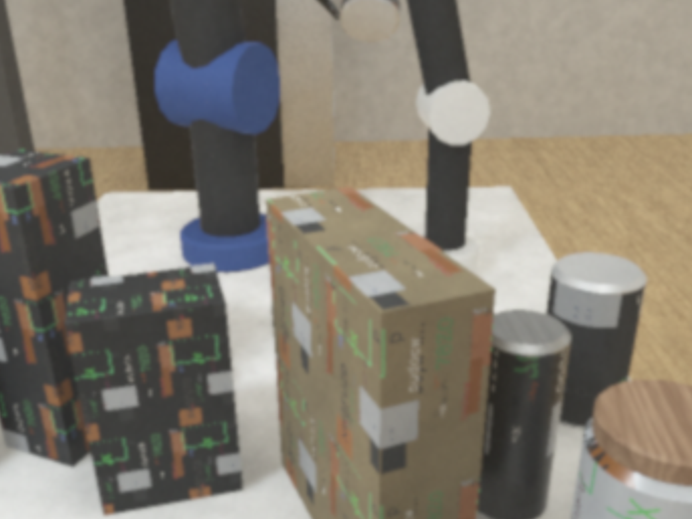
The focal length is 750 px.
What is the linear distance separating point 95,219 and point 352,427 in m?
0.257

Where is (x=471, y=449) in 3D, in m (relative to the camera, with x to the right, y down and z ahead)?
(0.062, 0.095, 0.374)

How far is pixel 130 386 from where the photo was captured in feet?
1.510

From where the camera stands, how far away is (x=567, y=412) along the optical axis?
57.4cm

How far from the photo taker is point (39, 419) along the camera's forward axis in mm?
531

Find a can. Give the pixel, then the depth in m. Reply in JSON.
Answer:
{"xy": [596, 326], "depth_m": 0.540}

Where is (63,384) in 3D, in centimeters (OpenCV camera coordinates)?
(-19.8, 8.8, 51.7)

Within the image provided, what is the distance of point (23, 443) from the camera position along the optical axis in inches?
21.67

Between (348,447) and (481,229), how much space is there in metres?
0.618

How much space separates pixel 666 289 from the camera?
2.263 meters

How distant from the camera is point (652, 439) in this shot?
0.364m

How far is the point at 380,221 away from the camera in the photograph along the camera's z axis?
422mm

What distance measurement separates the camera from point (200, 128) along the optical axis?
2.682 feet
